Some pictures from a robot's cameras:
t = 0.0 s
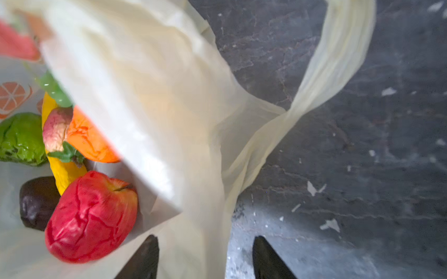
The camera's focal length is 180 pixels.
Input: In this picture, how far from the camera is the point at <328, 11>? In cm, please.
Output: 14.5
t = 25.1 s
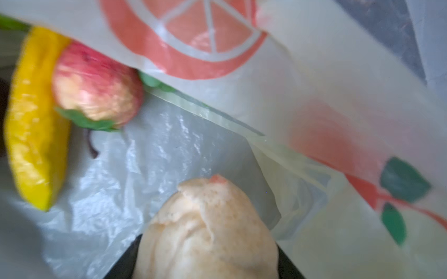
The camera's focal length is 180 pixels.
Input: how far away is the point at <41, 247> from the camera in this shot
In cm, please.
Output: 11.9
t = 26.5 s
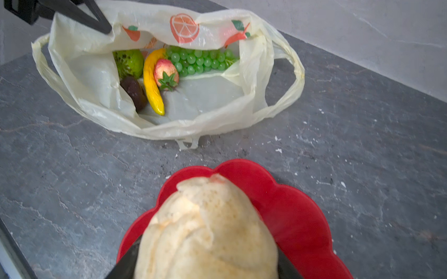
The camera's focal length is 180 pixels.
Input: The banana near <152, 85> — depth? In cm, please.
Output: 33.6
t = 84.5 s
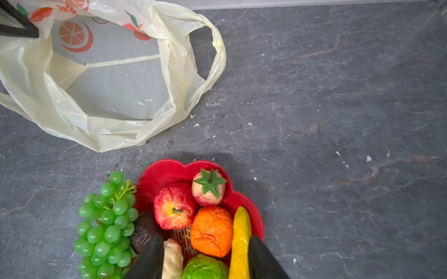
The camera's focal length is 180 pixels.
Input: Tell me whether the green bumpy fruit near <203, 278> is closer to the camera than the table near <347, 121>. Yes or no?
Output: yes
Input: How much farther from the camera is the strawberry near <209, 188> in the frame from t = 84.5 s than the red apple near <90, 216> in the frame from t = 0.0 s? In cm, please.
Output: 11.7
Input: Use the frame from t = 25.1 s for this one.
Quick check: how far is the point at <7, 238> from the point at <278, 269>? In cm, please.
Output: 18.4
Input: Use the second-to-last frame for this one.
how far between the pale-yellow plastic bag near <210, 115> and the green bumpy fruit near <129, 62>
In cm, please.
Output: 23.2
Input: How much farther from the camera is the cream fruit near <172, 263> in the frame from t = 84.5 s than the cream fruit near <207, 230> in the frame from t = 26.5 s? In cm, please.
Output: 16.5
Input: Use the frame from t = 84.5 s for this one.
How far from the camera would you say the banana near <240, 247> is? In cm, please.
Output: 23.0
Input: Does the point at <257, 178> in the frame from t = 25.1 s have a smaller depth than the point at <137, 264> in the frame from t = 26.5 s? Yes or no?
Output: no
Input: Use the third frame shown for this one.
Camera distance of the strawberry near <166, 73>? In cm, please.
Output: 33.7
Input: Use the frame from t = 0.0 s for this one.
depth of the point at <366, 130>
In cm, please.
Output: 12.9
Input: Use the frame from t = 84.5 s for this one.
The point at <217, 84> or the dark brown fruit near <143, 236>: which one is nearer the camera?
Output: dark brown fruit near <143, 236>
